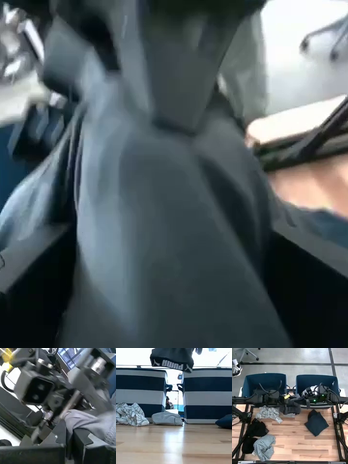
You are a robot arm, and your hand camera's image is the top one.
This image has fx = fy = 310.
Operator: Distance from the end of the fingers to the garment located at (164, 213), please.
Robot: around 0.042m
